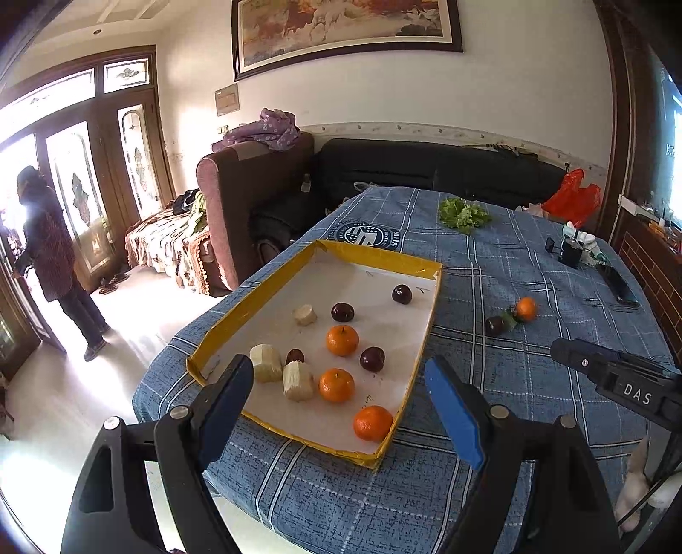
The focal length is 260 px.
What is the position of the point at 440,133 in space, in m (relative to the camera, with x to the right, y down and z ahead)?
(0.678, -1.041, 1.461)

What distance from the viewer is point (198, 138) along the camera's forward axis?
2187 mm

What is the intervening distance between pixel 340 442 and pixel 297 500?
0.068m

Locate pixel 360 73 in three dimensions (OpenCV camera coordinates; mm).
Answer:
(146, -1514, 1405)

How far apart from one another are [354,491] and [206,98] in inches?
117.83

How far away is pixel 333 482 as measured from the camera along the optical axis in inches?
6.87

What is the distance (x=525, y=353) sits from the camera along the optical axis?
0.277 m

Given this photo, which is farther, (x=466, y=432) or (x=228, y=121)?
(x=228, y=121)

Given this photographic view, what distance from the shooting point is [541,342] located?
0.285 meters

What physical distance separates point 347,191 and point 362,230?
1.157m

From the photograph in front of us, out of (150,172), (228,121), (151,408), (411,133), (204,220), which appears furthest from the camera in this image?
(150,172)

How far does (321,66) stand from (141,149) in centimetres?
222.1

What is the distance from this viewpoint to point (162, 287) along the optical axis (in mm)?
1806

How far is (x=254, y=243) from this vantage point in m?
1.531

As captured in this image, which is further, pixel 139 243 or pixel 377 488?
pixel 139 243

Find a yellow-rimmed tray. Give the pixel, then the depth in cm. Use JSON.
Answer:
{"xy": [375, 256], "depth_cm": 43.2}

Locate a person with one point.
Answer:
[51,256]

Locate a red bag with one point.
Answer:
[573,198]

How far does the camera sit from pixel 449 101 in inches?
51.69

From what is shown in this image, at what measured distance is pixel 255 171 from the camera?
1.339 metres
